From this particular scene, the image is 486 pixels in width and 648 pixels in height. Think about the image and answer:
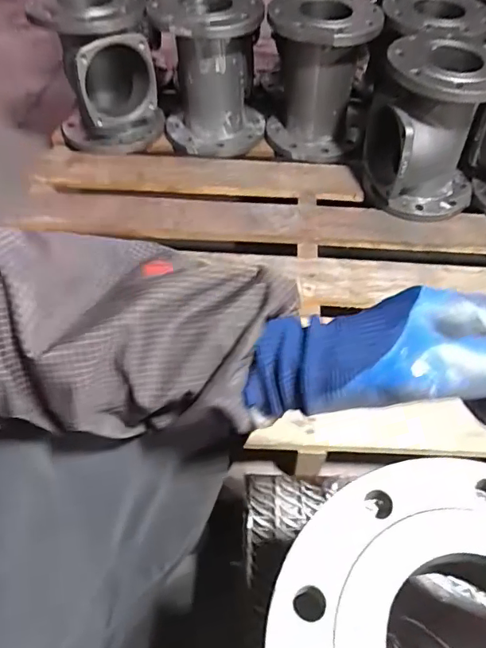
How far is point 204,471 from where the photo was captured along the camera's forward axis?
371 mm

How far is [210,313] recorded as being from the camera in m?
0.28

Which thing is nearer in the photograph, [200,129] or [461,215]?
[461,215]

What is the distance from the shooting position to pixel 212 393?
0.26 m

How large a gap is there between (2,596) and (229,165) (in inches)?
36.30

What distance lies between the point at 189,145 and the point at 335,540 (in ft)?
3.25

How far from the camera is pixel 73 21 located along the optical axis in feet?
2.99

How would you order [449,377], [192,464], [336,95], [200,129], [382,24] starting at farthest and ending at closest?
1. [200,129]
2. [336,95]
3. [382,24]
4. [192,464]
5. [449,377]

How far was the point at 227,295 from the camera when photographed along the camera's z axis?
284mm

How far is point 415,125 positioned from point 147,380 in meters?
0.73

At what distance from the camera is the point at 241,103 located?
111.9cm

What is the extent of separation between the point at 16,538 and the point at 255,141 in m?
0.95

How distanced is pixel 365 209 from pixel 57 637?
834 millimetres

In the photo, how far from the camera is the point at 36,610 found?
1.046ft

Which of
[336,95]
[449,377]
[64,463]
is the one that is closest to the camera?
[449,377]

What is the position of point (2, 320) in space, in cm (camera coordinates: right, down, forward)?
(-12.5, -0.1, 27.3)

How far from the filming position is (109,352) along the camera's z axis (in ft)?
0.86

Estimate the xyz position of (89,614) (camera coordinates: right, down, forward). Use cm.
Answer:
(-10.5, 20.1, 33.7)

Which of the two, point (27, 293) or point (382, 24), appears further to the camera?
point (382, 24)

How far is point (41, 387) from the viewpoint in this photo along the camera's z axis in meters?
0.27

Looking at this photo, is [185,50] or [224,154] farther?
[224,154]

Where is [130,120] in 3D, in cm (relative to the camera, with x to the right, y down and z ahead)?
(-22.6, -41.2, 107.5)
